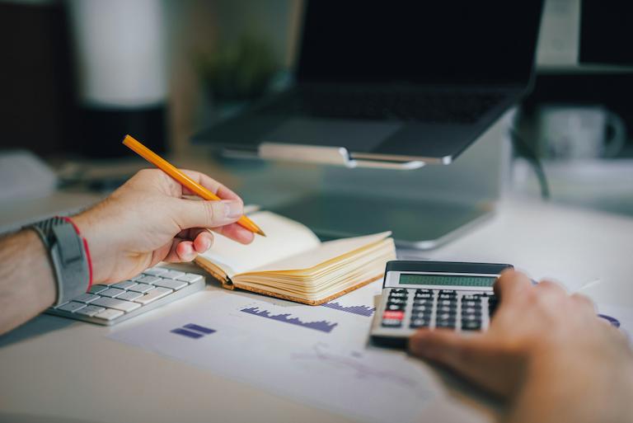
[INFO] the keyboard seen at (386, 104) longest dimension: 25 centimetres
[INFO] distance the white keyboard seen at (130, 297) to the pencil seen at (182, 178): 11 centimetres
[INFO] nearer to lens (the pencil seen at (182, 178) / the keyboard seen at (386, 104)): the pencil
